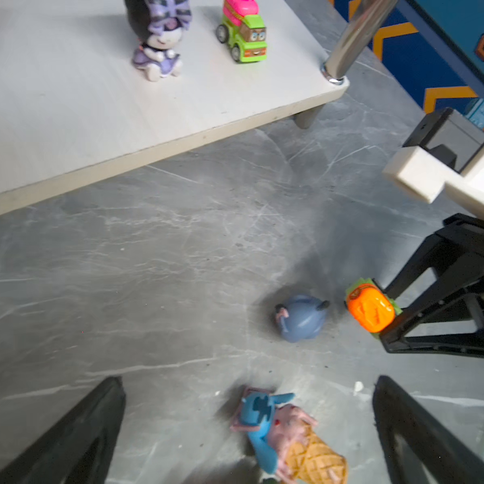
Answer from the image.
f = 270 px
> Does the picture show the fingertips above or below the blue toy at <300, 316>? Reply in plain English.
In the picture, the fingertips are below the blue toy at <300, 316>.
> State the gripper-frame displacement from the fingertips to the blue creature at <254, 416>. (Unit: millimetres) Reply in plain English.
5 mm to the right, 88 mm down and 47 mm forward, gripper frame.
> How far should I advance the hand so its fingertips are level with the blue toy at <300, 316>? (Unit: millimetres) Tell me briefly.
97 mm or so.
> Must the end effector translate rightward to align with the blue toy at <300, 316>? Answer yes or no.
yes
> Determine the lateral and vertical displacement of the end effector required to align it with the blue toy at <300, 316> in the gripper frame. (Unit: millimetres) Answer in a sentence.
Aligning the claw with the blue toy at <300, 316> in the end effector's frame takes 41 mm to the right and 55 mm down.
